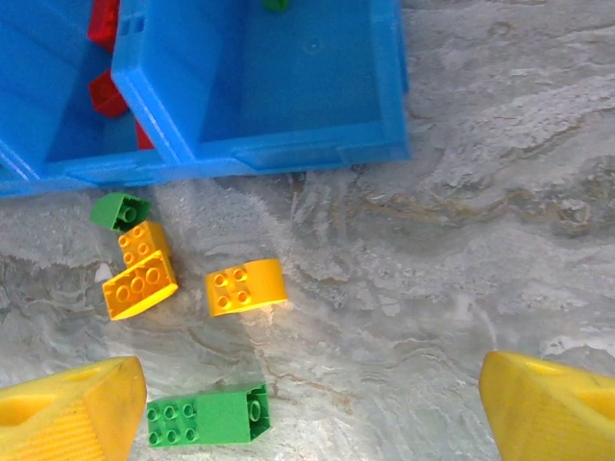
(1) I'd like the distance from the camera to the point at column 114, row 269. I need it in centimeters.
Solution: 33.6cm
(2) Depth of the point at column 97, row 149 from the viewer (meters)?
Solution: 0.354m
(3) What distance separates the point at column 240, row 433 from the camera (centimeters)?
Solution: 23.9cm
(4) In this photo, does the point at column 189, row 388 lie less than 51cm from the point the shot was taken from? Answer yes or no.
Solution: yes
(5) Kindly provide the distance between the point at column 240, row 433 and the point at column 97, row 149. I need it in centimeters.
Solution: 28.5cm
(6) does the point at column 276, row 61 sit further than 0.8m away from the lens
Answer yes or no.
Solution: no
